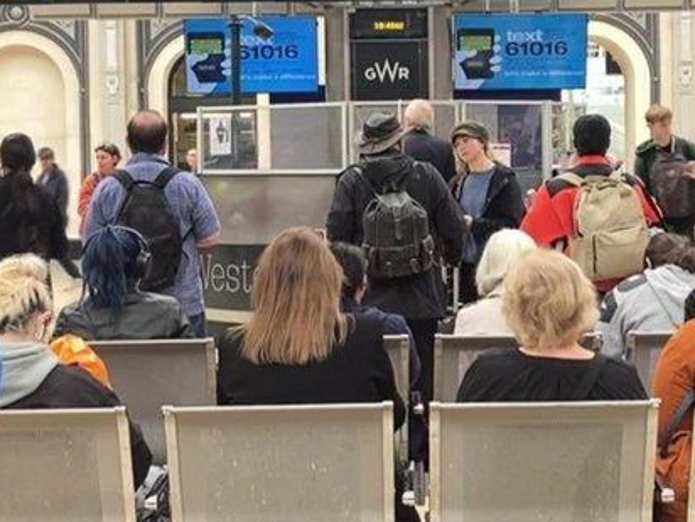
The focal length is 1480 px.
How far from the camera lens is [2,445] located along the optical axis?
3.65 metres

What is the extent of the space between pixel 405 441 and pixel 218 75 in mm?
8665

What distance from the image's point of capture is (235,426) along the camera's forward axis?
3.60 meters

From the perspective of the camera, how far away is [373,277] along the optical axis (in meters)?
6.00

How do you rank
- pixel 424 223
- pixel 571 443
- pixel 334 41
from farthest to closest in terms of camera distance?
pixel 334 41 → pixel 424 223 → pixel 571 443

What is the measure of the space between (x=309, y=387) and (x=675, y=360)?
999mm

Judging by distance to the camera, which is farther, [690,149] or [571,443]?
[690,149]

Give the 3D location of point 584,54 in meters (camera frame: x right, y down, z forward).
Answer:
(1.99, -1.72, 12.30)

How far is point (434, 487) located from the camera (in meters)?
3.59

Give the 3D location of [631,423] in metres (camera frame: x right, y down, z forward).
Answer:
(0.68, 0.38, 3.52)

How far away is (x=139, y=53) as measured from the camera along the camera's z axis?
751 inches

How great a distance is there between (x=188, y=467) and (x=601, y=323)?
8.68 ft

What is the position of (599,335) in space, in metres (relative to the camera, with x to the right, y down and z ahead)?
(0.93, 0.27, 5.48)

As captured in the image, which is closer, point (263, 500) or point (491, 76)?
point (263, 500)

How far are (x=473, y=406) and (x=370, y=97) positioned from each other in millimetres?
8178

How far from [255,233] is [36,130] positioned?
10975 mm

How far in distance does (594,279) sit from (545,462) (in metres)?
3.28

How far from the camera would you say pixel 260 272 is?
4.18 m

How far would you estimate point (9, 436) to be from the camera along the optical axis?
143 inches

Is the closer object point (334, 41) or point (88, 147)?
point (334, 41)

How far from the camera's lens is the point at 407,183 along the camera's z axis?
20.4ft

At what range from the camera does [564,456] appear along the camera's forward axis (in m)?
3.58

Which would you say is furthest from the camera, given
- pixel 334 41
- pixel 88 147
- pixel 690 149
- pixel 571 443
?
pixel 88 147
